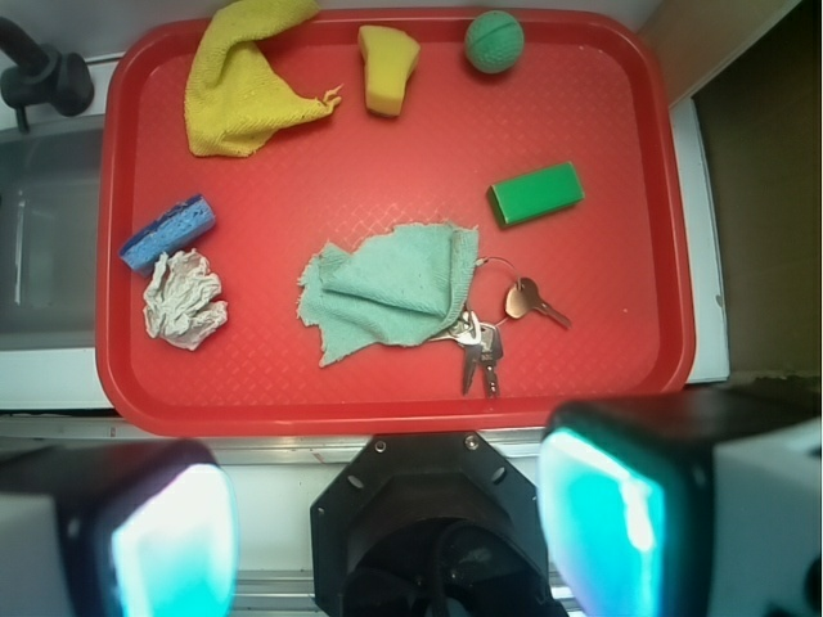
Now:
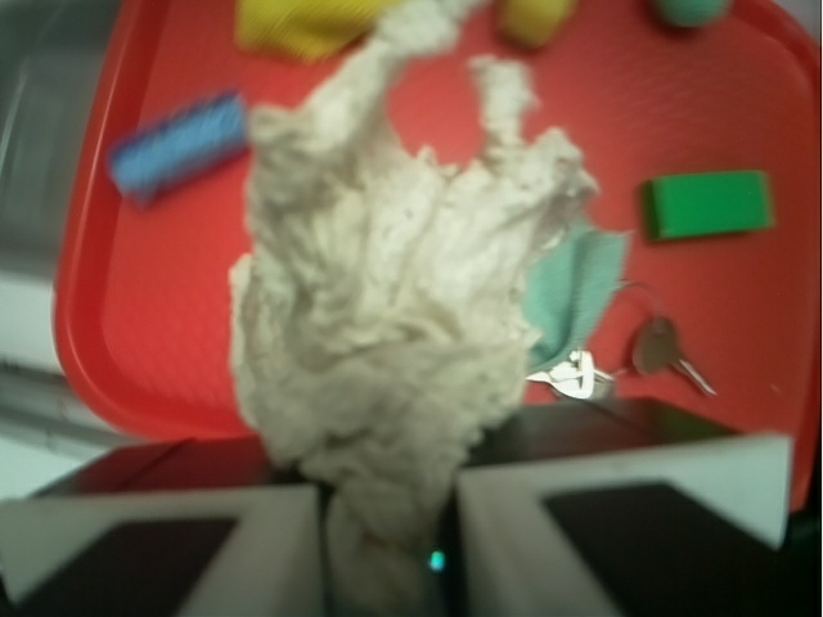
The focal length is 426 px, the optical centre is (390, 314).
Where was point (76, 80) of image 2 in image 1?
[78, 197]
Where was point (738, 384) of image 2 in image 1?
[593, 313]
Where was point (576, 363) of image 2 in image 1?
[468, 321]
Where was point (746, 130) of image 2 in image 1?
[560, 133]
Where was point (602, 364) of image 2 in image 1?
[487, 318]
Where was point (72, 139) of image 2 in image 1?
[84, 240]
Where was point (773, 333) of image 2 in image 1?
[612, 271]
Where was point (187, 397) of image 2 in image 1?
[202, 405]
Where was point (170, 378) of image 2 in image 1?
[188, 394]
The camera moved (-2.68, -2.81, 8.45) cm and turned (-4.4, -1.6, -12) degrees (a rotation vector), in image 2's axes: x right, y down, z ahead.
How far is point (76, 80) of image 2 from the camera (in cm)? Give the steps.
Match in image 1: (78, 197)
Lens distortion: too large to triangulate
Depth by eye ≈ 21.1 cm
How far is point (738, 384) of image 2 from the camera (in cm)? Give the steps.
Match in image 1: (593, 313)
Lens distortion: too large to triangulate
Depth by eye ≈ 19.8 cm
